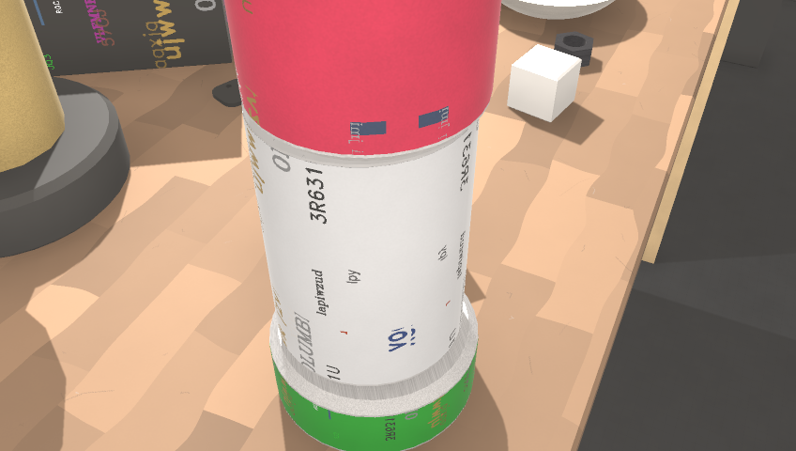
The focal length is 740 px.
Prompt: distance from camera to the nut @ 575,45? (in m) A rough figure will do.
Response: Approximately 0.53 m.

Prompt: Judge whether the can @ 365,255 lies more than 0.3 m away from the camera.
Response: No.

Prompt: depth from camera for the cube @ 543,83
(in m) A rough figure will do.
Response: Approximately 0.45 m.

Prompt: Of the two, the point at 742,314 and the point at 367,371, which one is farther back?
Response: The point at 742,314.

Prompt: Does the point at 266,345 appear deeper in the image than the point at 394,450?
Response: Yes.

Prompt: Give the 3D distance separating the nut @ 575,45 and the can @ 365,255. (in m) A rough figure will do.
Response: Approximately 0.36 m.

Prompt: What is the distance between the camera and the point at 399,353? (in m) A rough figure will do.
Response: Approximately 0.26 m.

